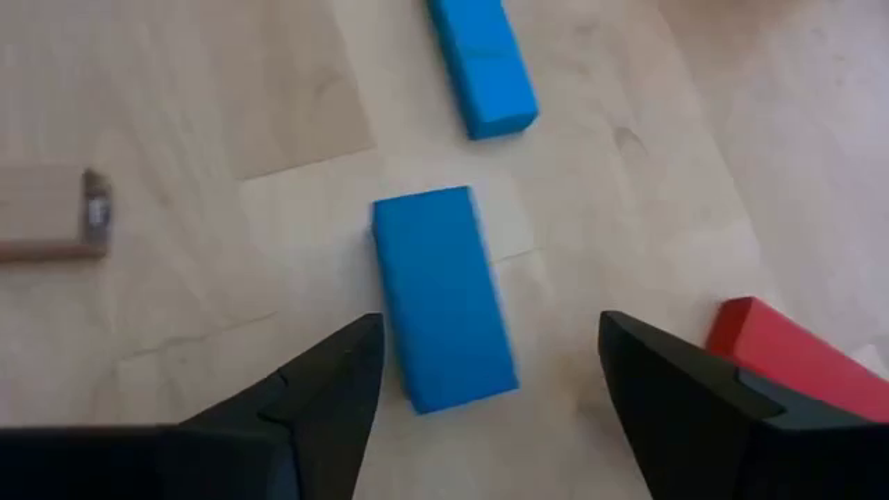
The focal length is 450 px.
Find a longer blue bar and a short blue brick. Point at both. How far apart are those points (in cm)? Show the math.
Longer blue bar: at (478, 63), depth: about 16.0 cm
Short blue brick: at (443, 295), depth: about 12.8 cm
Difference across the image: about 8.0 cm
Depth difference = 16.0 - 12.8 = 3.2 cm
Total distance = sqrt(difference across the image^2 + depth difference^2) = sqrt(8.0^2 + 3.2^2) = 8.6 cm
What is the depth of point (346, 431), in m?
0.08
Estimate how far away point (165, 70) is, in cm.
15.3
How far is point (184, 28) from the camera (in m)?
0.16
